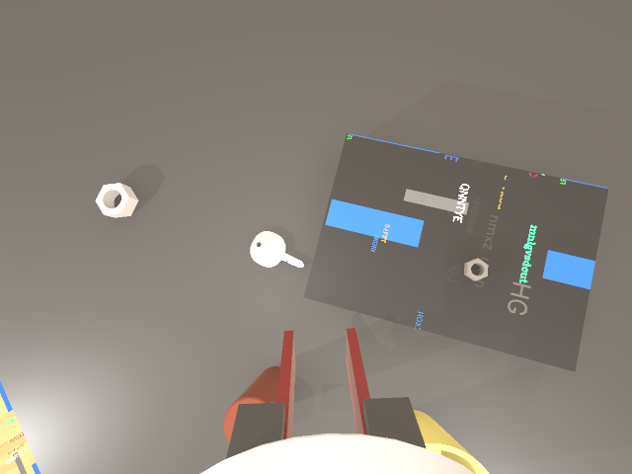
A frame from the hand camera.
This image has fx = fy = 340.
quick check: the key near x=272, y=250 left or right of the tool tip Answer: left
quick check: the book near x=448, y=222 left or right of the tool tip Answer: right
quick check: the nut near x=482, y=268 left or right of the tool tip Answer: right
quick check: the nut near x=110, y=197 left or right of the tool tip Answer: left
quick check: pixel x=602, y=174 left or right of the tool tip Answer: right
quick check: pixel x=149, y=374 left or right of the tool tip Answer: left
